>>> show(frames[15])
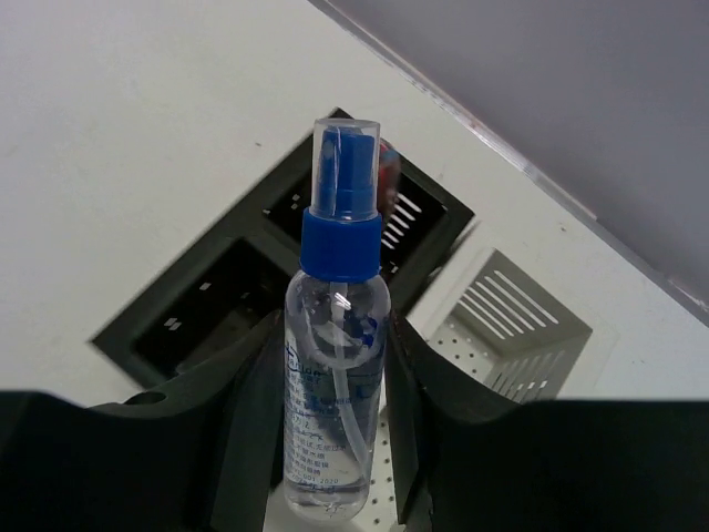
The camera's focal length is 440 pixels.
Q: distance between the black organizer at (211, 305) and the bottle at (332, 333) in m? ~0.162m
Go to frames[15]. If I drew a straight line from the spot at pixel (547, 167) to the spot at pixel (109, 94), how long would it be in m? ~0.435m
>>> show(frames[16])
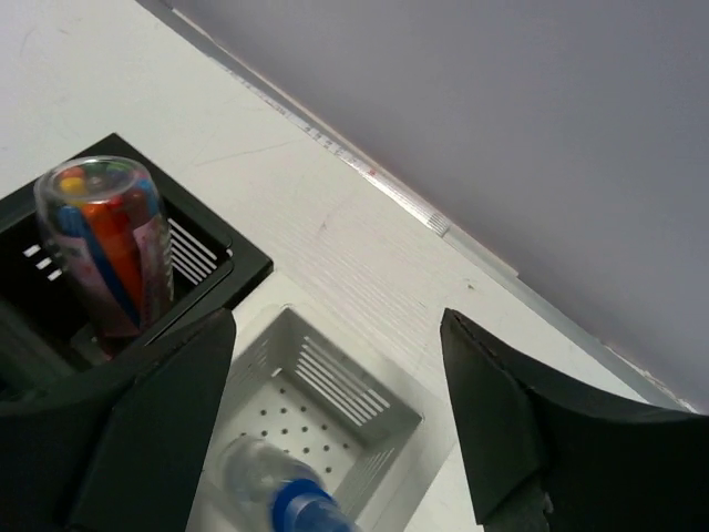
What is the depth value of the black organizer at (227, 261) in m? ~0.194m
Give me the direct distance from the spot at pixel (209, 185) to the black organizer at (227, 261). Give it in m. ~0.192m
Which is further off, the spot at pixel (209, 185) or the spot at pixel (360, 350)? the spot at pixel (209, 185)
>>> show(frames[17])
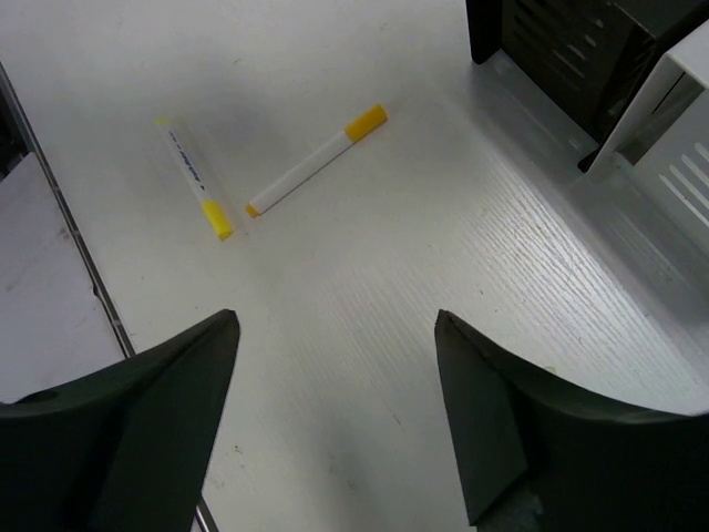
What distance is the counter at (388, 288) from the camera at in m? ~0.290m
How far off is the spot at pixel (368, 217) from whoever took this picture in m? ~0.300m
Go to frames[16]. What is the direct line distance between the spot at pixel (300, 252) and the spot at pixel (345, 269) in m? ~0.038m
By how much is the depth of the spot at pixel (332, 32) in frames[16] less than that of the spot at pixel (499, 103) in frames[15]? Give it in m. 0.084m
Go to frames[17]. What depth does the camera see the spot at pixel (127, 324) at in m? ~0.353m
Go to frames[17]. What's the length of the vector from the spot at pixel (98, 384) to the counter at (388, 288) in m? ~0.219m
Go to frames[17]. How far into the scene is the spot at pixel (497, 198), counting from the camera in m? ~0.275m
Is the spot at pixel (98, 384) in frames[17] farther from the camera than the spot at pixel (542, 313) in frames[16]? no
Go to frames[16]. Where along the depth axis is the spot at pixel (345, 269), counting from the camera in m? ~0.351m
